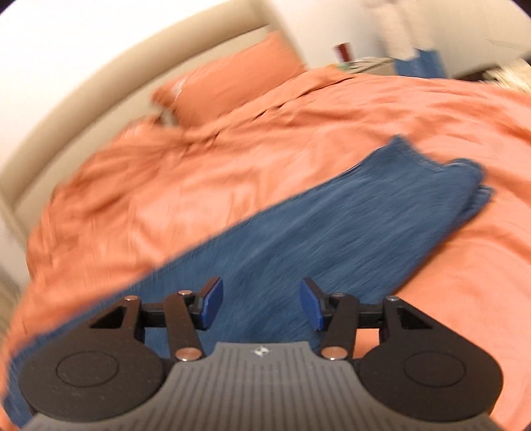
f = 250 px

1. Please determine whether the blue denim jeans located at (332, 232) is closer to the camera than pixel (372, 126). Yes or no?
yes
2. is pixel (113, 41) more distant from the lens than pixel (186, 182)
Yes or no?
yes
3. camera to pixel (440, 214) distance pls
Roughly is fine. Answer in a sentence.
Pixel (440, 214) sits 20 cm from the camera.
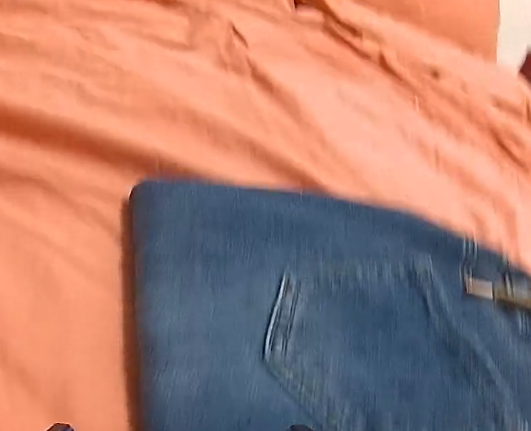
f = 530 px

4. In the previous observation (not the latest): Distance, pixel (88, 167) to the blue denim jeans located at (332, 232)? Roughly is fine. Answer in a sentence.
Pixel (88, 167) and the blue denim jeans located at (332, 232) are 94 cm apart.
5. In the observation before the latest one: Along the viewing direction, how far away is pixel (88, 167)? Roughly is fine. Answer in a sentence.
Along the camera's viewing axis, pixel (88, 167) is 77 cm out.
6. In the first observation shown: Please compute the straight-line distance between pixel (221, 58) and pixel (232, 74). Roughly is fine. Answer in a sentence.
Pixel (232, 74) lies at a distance from pixel (221, 58) of about 17 cm.
